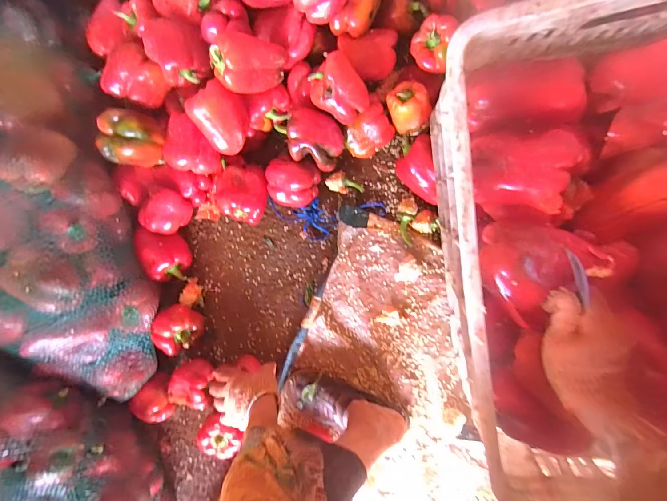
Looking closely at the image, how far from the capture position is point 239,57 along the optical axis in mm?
533

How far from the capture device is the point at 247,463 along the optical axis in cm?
37.3

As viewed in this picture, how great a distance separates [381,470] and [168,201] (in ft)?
2.18

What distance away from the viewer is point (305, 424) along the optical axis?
69.2cm

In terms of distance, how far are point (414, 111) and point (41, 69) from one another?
644 millimetres

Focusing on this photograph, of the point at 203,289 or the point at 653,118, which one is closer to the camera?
the point at 653,118

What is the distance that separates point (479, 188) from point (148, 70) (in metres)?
0.60

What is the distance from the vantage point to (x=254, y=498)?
0.33 meters

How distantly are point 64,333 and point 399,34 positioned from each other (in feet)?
2.55

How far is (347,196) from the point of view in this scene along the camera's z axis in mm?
691

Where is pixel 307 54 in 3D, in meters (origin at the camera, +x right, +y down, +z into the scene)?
(-0.045, -0.342, 0.610)

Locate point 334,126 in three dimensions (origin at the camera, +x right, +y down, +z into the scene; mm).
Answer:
(3, -216, 607)

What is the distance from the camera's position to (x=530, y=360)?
0.40 m

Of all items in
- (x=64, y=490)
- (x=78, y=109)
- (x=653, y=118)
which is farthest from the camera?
(x=78, y=109)

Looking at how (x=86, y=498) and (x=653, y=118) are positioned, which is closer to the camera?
(x=653, y=118)

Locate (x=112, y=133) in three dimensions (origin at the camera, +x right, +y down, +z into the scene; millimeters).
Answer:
(-390, -207, 618)

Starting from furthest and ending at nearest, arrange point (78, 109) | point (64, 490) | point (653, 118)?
point (78, 109) > point (64, 490) > point (653, 118)

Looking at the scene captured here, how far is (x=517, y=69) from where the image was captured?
395 millimetres

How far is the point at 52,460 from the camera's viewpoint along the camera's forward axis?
54.5 centimetres

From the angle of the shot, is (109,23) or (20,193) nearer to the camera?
(20,193)

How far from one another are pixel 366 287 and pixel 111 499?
1.845ft

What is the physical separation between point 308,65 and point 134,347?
61.1 centimetres

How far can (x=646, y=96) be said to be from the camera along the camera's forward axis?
370 mm
